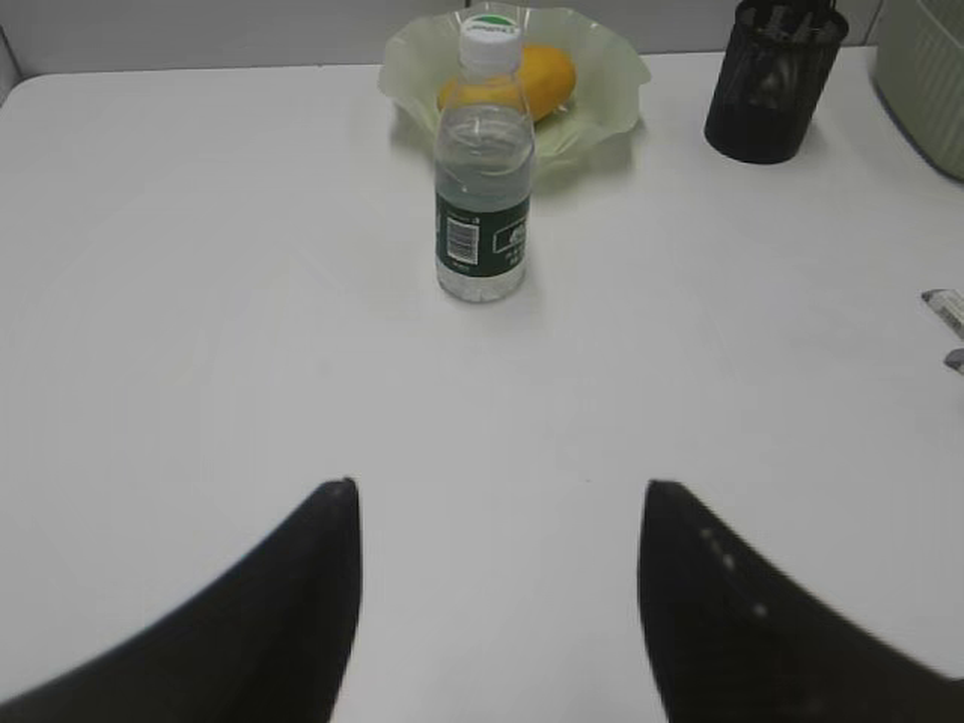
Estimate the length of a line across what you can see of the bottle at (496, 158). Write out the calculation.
Actual span ≈ 5.2 cm
Edges: (436, 158), (532, 158)
Apparent span = 532 - 436 = 96 px
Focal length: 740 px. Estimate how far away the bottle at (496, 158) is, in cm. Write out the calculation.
Distance = focal length · actual span / apparent span = 740 · 5.2 / 96 = 40.1 cm
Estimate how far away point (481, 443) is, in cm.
39.7
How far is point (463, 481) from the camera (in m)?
0.38
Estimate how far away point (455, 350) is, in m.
0.44
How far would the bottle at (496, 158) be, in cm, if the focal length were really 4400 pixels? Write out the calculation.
Distance = focal length · actual span / apparent span = 4400 · 5.2 / 96 = 238.3 cm
